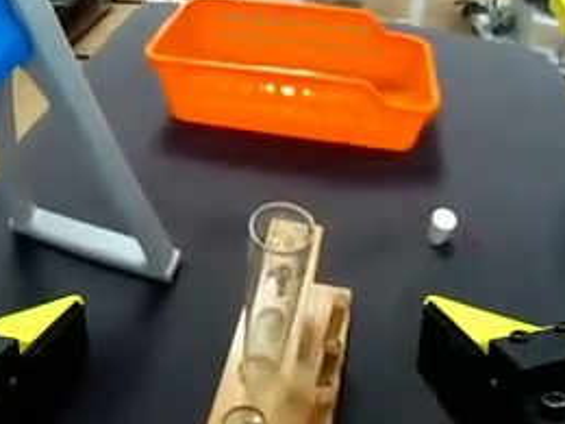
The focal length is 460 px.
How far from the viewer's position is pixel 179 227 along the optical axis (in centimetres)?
40.0

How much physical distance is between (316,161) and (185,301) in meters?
0.194

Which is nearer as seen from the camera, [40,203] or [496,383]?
[496,383]

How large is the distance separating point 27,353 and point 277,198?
354mm

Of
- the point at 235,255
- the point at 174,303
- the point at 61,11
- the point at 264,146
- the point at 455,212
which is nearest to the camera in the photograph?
the point at 174,303

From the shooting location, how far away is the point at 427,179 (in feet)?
1.473

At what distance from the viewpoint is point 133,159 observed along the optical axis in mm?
450

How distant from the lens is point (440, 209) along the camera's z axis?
1.278ft

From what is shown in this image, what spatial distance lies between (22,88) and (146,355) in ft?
6.319

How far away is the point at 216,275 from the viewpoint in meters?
0.371

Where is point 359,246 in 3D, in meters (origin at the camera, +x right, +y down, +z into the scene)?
(0.066, 0.031, 0.394)

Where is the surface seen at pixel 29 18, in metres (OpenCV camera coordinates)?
(-0.132, -0.097, 0.198)

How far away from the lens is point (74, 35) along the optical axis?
2083 millimetres

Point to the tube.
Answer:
(277, 283)

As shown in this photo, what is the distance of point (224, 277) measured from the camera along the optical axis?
1.214 ft

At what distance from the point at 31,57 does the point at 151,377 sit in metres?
0.229

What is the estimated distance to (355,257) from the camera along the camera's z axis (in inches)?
15.22
